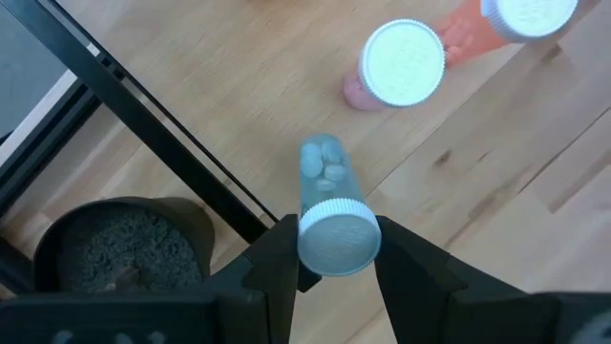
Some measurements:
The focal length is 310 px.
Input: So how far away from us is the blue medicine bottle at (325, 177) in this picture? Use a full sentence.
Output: The range from the camera to the blue medicine bottle at (325, 177) is 11 centimeters.
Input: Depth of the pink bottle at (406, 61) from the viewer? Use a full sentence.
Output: Along the camera's viewing axis, the pink bottle at (406, 61) is 9 centimeters out.
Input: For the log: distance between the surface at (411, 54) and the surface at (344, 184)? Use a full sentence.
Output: The distance separating the surface at (411, 54) and the surface at (344, 184) is roughly 5 centimeters.
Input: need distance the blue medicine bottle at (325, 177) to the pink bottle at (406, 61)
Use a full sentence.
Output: A straight line from the blue medicine bottle at (325, 177) to the pink bottle at (406, 61) would be 5 centimeters long.
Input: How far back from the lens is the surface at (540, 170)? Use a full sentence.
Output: In this image, the depth of the surface at (540, 170) is roughly 31 centimeters.
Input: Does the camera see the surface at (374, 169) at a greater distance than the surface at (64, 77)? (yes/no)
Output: No.
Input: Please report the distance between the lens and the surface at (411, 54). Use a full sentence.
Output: The surface at (411, 54) lies at roughly 9 centimeters from the camera.
